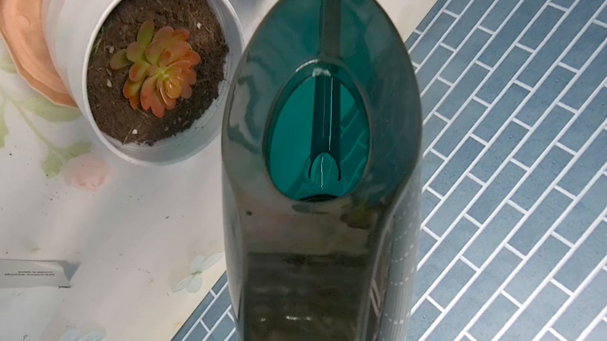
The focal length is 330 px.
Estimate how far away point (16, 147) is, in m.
0.305
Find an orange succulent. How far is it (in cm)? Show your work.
Location: (160, 58)
Edges: (123, 91), (189, 44)
Size in the image = sqrt((189 - 123)^2 + (91 - 44)^2) = 81 px
Real size: about 5.7 cm
Distance from the camera = focal length * real size / size in the image = 330 * 5.7 / 81 = 23.2 cm
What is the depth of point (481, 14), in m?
0.687
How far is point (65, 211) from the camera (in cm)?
38.0
